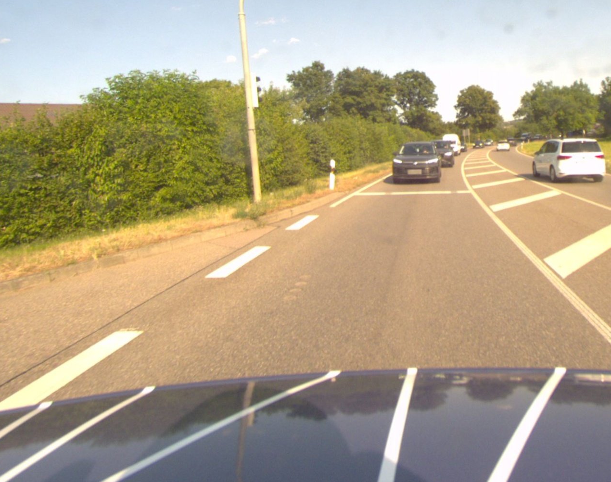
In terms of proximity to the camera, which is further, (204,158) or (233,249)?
(204,158)

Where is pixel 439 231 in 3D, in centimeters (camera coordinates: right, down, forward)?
(256, -14, 813)

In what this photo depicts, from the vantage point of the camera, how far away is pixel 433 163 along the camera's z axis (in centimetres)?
1638

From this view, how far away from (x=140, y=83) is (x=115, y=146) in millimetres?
2045

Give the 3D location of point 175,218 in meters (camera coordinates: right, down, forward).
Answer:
(-2.89, -0.63, 11.52)

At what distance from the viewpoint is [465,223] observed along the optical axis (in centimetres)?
876

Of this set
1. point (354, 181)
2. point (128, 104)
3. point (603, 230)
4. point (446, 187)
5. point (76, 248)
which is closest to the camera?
point (603, 230)

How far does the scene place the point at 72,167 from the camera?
33.7 ft

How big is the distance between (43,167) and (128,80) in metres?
2.95

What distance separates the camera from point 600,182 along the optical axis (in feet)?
39.1

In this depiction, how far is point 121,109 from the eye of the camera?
1161 centimetres

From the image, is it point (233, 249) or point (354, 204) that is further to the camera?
point (354, 204)

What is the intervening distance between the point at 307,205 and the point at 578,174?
8.47 m

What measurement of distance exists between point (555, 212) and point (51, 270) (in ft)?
30.4

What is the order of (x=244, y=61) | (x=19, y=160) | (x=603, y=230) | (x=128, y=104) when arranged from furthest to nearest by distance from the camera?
(x=128, y=104)
(x=244, y=61)
(x=19, y=160)
(x=603, y=230)

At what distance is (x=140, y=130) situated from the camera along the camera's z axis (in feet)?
37.3

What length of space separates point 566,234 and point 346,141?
63.0ft

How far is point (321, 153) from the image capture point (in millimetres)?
21184

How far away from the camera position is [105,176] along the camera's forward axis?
10328 mm

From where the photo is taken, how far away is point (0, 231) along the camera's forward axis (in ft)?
32.0

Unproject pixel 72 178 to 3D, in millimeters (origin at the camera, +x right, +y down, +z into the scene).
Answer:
(-4577, -1399, 10344)

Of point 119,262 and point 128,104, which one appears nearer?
point 119,262

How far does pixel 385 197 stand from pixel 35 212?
8273 mm
